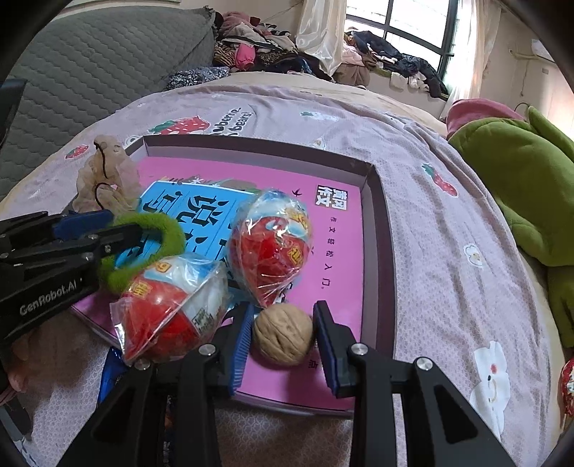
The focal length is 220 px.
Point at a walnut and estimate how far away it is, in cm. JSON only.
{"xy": [283, 340], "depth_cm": 9.7}
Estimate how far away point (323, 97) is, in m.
0.470
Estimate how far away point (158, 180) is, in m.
0.210
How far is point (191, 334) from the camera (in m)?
0.086
